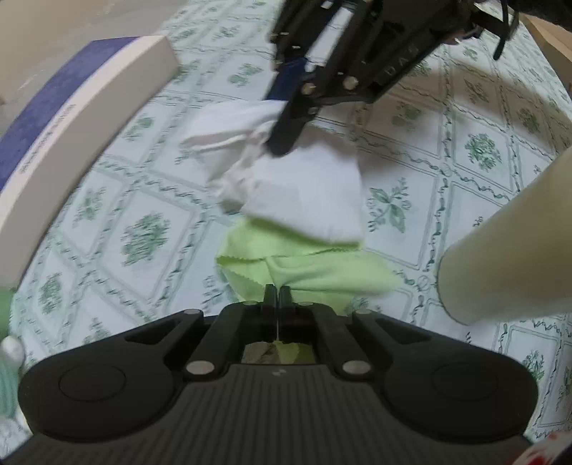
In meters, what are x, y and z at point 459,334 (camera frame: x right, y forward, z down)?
(0.126, 0.144, 0.076)

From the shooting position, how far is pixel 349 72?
4.37 inches

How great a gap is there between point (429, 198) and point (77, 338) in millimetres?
317

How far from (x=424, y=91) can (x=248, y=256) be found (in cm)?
24.4

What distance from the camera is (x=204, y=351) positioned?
0.066m

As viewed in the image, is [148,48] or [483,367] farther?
[148,48]

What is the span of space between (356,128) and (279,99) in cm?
8.7

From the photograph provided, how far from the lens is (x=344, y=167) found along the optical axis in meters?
0.164

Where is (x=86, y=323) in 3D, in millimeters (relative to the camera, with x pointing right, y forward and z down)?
(-165, 174, 84)

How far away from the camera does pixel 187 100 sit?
0.250 metres

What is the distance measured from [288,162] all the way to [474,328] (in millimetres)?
175

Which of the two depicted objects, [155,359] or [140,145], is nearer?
[155,359]

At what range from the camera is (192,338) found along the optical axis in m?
0.078

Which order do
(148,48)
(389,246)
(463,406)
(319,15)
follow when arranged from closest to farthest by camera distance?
(463,406) < (319,15) < (389,246) < (148,48)

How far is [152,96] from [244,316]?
283 mm

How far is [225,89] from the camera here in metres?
0.248

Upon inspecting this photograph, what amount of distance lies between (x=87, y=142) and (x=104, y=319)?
0.602 ft

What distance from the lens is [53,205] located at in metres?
0.213

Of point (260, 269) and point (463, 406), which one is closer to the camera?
point (463, 406)

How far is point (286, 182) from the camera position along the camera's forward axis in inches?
6.09

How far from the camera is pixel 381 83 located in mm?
110

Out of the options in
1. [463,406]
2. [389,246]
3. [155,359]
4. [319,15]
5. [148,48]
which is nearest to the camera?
[463,406]

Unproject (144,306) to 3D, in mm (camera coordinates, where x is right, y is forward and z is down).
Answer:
(-101, 176, 60)
